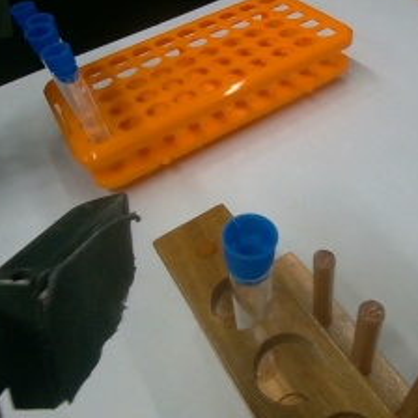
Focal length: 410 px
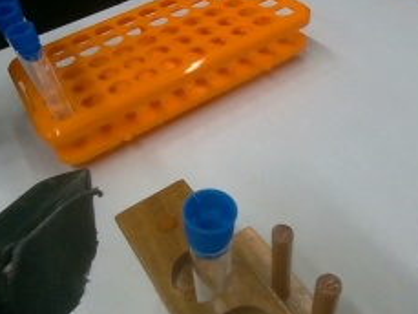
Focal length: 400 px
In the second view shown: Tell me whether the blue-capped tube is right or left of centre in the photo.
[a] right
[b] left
[b] left
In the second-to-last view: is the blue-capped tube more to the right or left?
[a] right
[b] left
[b] left
